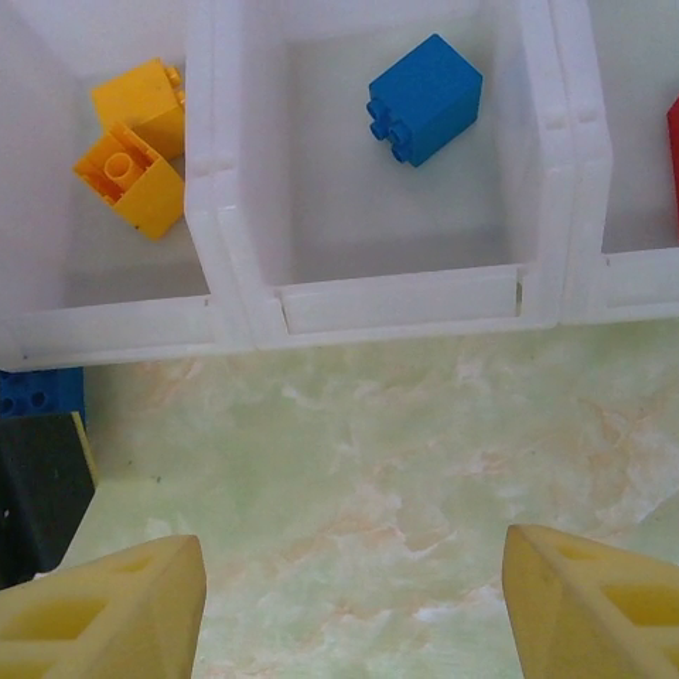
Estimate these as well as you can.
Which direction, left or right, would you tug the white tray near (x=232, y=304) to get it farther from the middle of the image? left
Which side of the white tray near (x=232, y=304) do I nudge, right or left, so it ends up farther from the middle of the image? right
